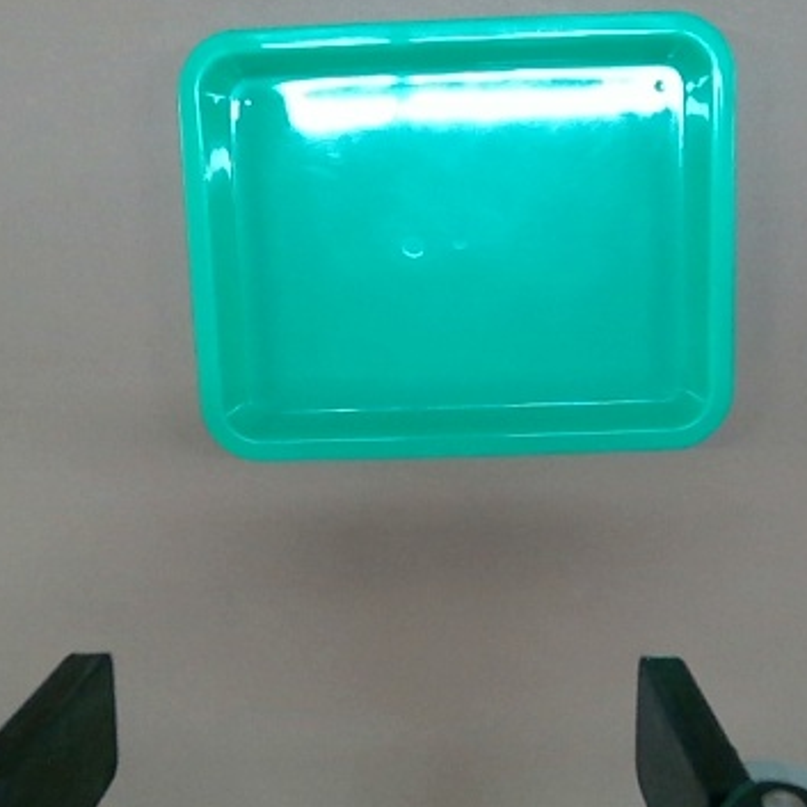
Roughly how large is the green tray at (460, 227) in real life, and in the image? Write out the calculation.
True size ≈ 33.1 cm
Edge pixels: (190, 245), (731, 228)
Size in pixels = √((731 − 190)² + (245 − 228)²) = 541 px
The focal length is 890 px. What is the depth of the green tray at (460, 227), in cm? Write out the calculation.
Distance from the camera = focal length × true size ÷ size in pixels = 890 × 33.1 ÷ 541 = 54.5 cm
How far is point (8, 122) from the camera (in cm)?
56.5
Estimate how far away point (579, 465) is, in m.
0.587
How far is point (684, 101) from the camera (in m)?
0.551
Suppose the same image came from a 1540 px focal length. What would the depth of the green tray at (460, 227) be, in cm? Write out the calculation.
Distance from the camera = focal length × true size ÷ size in pixels = 1540 × 33.1 ÷ 541 = 94.2 cm
